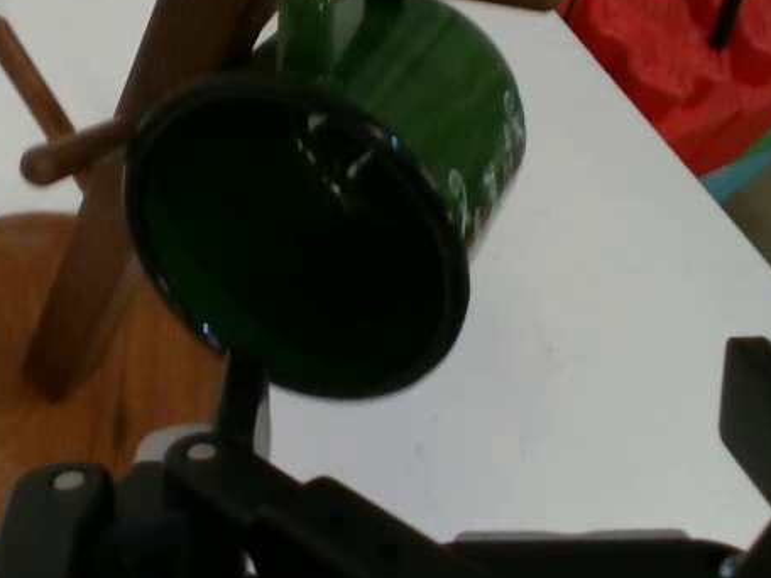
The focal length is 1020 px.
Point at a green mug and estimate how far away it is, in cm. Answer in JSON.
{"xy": [315, 188], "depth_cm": 30.9}
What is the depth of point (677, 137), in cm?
85.4
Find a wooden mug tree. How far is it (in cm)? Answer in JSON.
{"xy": [26, 352], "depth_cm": 42.4}
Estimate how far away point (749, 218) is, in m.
1.571
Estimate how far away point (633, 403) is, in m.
0.550
